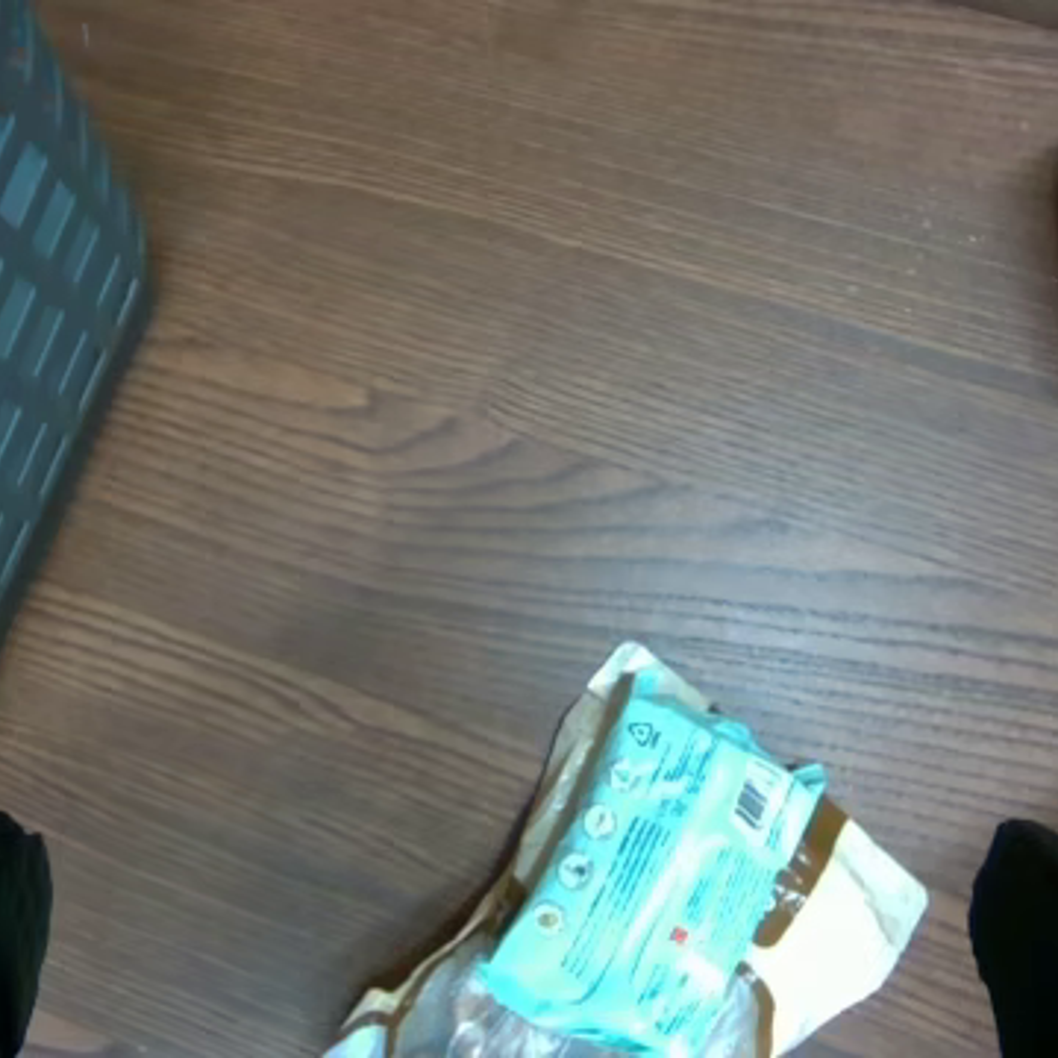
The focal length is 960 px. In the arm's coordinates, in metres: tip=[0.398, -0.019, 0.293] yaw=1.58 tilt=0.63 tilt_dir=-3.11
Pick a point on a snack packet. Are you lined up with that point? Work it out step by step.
Snack packet: at (700, 912)
Spot straight below the gripper: (499, 742)
Gap right in the picture: about 0.071 m
Gap up in the picture: about -0.056 m
Picture right, in the arm's axes = (cos(yaw), sin(yaw)) = (cos(1.58), sin(1.58)) = (-0.009, 1.000)
Picture up, in the arm's axes = (-sin(yaw), cos(yaw)) = (-1.000, -0.009)
Move = gap right * picture right + gap up * picture up = 0.071 * (-0.009, 1.000) + (-0.056) * (-1.000, -0.009) = (0.055, 0.072) m
New position = tip + move = (0.398, -0.019) + (0.055, 0.072) = (0.453, 0.053) m
Distance to move = sqrt(0.055^2 + 0.072^2) = 0.091 m
Lined up (within 0.02 m)? 0.091 >= 0.02, so no
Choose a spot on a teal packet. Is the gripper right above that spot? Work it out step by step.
Teal packet: at (621, 950)
Spot straight below the gripper: (499, 742)
Gap right in the picture: about 0.043 m
Gap up in the picture: about -0.068 m
Picture right, in the arm's axes = (cos(yaw), sin(yaw)) = (cos(1.58), sin(1.58)) = (-0.009, 1.000)
Picture up, in the arm's axes = (-sin(yaw), cos(yaw)) = (-1.000, -0.009)
Move = gap right * picture right + gap up * picture up = 0.043 * (-0.009, 1.000) + (-0.068) * (-1.000, -0.009) = (0.068, 0.044) m
New position = tip + move = (0.398, -0.019) + (0.068, 0.044) = (0.466, 0.025) m
Distance to move = sqrt(0.068^2 + 0.044^2) = 0.081 m
Lined up (within 0.02 m)? 0.081 >= 0.02, so no
